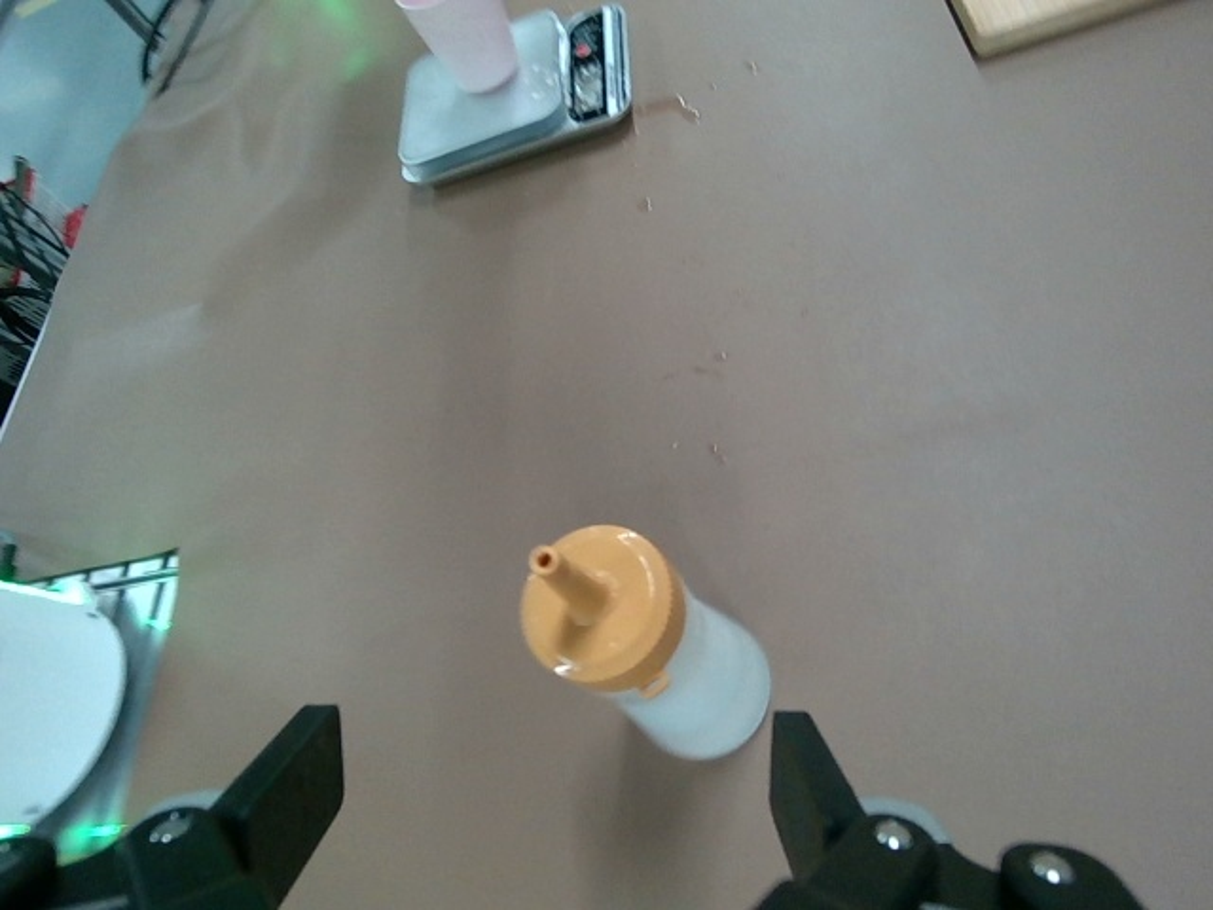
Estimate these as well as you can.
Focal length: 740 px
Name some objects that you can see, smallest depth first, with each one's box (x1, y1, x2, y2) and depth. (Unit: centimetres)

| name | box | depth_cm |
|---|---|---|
| pink plastic cup | [396, 0, 519, 93] | 55.4 |
| digital kitchen scale | [398, 6, 631, 186] | 59.2 |

